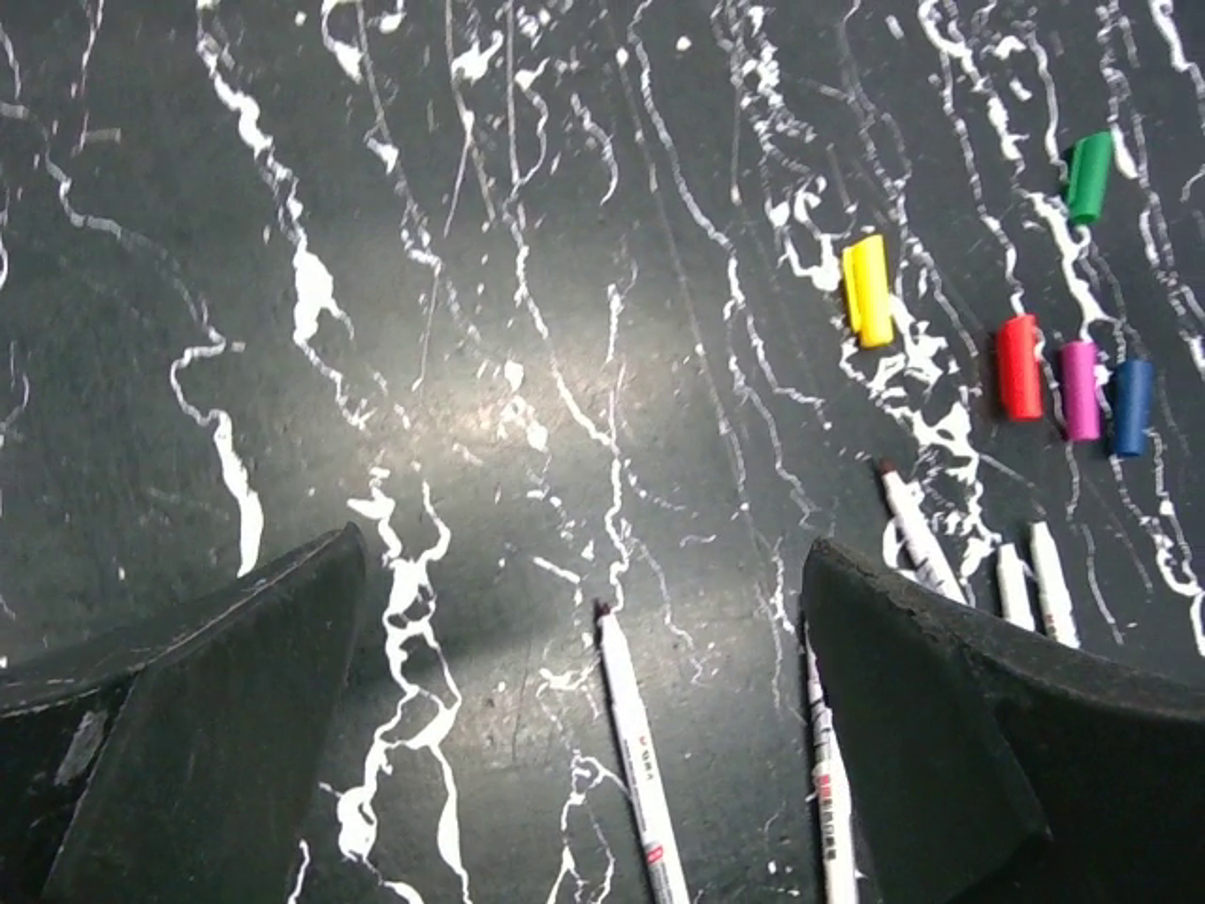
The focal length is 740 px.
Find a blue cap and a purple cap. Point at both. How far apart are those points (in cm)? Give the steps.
Blue cap: at (1136, 375), depth ≈ 31.9 cm
Purple cap: at (1081, 409), depth ≈ 30.9 cm
Difference in the image plane ≈ 3.5 cm
Depth difference = 31.9 − 30.9 = 1.0 cm
Total distance = √(difference in the image plane² + depth difference²) = √(3.5² + 1.0²) = 3.6 cm
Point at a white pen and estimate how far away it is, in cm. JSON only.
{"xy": [629, 714], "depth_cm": 24.0}
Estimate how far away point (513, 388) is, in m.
0.246
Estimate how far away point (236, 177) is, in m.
0.226
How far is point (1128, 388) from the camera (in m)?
0.320
